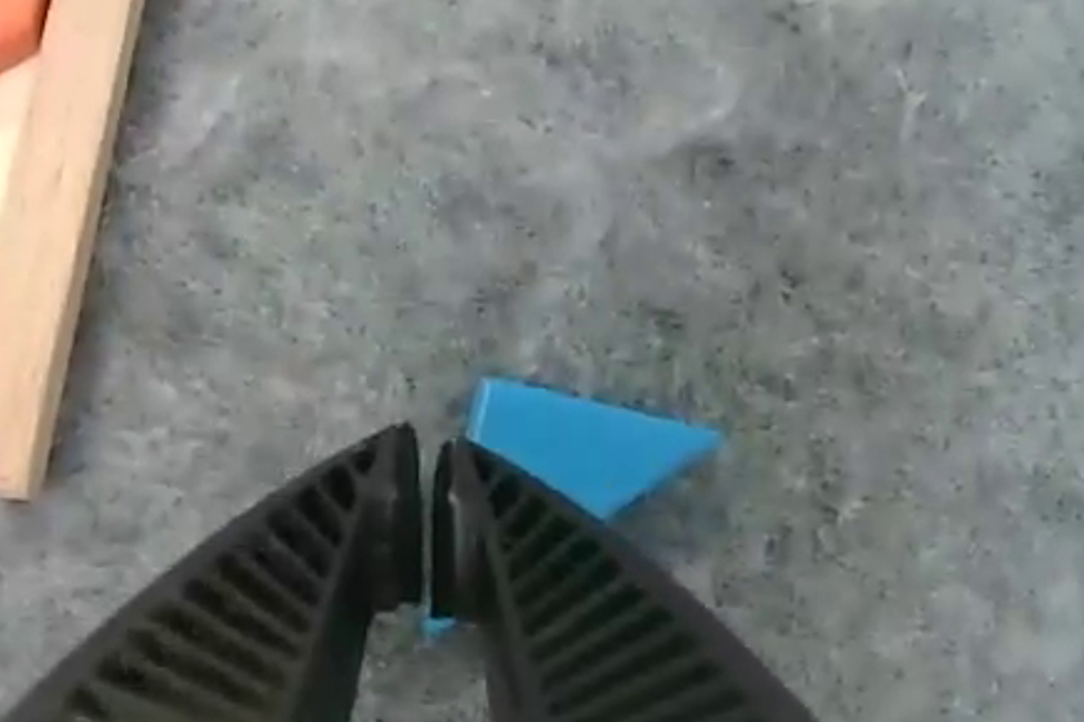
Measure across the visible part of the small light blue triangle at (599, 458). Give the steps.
True size ≈ 2.8 cm
Edges: (467, 427), (671, 476)
Size in the image = √((671 - 467)² + (476 - 427)²) = 210 px
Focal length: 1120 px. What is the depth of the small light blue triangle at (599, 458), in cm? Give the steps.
Depth = focal length × true size / size in the image = 1120 × 2.8 / 210 = 14.9 cm
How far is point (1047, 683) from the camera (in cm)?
16.7
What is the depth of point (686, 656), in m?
0.095
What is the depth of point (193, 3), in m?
0.165
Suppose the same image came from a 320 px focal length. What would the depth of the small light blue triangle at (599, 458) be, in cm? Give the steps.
Depth = focal length × true size / size in the image = 320 × 2.8 / 210 = 4.3 cm
